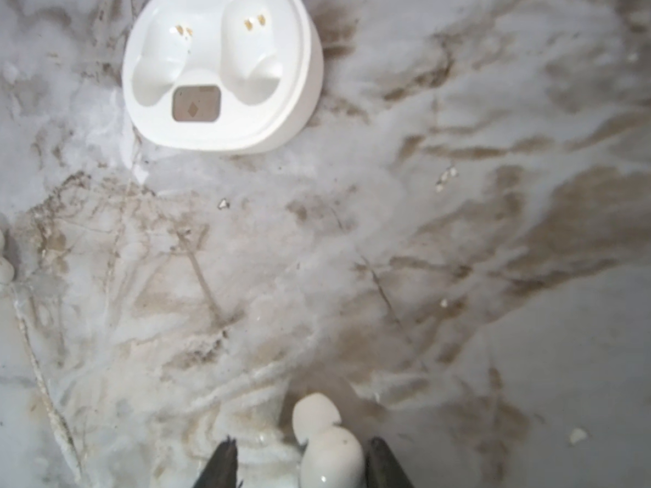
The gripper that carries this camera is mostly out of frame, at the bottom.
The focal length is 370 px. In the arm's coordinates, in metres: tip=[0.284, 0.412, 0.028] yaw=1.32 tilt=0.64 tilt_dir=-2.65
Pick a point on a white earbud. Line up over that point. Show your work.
White earbud: at (330, 472)
Going straight down, the gripper lands at: (304, 461)
Offset right in the image ≈ 0.009 m
Offset up in the image ≈ 0.001 m
Image right, in the arm's axes = (cos(yaw), sin(yaw)) = (cos(1.32), sin(1.32)) = (0.248, 0.969)
Image up, in the arm's axes = (-sin(yaw), cos(yaw)) = (-0.969, 0.248)
Move = offset right × image right + offset up × image up = 0.009 × (0.248, 0.969) + 0.001 × (-0.969, 0.248) = (0.001, 0.009) m
New position = tip + move = (0.284, 0.412) + (0.001, 0.009) = (0.285, 0.421) m
Distance to move = √(0.001² + 0.009²) = 0.009 m
Lined up already (within 0.02 m)? 0.009 < 0.02, so yes
